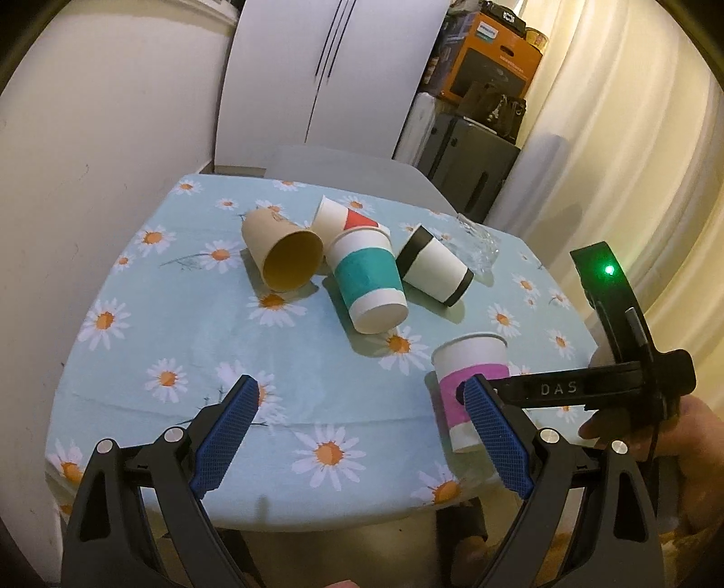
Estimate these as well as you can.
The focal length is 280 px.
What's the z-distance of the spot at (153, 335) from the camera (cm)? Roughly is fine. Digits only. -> 20
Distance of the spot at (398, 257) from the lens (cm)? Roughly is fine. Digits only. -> 31
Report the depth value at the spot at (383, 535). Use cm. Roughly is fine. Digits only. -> 44
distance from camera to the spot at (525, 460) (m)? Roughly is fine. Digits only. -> 0.06
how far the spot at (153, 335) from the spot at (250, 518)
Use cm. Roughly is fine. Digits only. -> 17
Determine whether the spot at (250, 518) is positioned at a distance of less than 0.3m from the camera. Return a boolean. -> true
